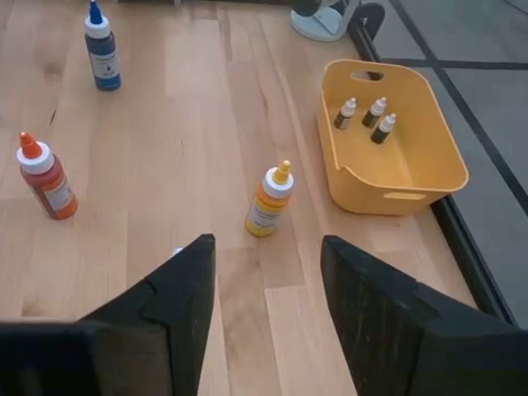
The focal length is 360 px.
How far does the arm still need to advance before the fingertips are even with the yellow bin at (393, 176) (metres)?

~0.361 metres

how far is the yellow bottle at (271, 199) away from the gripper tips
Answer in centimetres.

~23.5 centimetres

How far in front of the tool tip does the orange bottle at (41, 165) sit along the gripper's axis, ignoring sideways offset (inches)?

~8.1 inches

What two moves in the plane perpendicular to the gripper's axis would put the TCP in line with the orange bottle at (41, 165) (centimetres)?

left 18.2 centimetres, down 3.0 centimetres

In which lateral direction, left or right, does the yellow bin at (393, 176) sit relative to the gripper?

right

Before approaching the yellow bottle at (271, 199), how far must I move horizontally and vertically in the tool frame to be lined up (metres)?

right 0.024 metres, down 0.069 metres

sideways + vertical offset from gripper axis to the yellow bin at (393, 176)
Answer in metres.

right 0.201 metres, down 0.089 metres

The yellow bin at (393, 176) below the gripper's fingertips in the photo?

no

